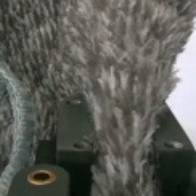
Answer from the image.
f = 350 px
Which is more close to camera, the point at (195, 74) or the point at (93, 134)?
The point at (93, 134).
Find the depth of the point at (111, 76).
Roughly 8.7 cm.
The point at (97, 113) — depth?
Roughly 8.6 cm.
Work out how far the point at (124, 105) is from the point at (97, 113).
Roughly 0.7 cm.
